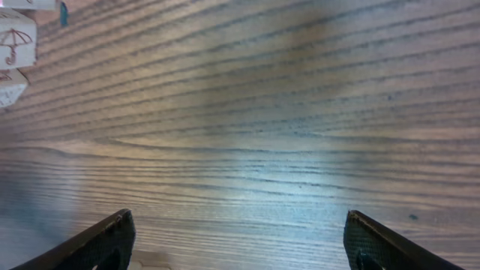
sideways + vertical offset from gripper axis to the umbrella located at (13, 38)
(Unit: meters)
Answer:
left: 0.131 meters and up: 0.063 meters
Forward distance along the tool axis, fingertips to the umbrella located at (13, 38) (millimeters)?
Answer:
78 millimeters
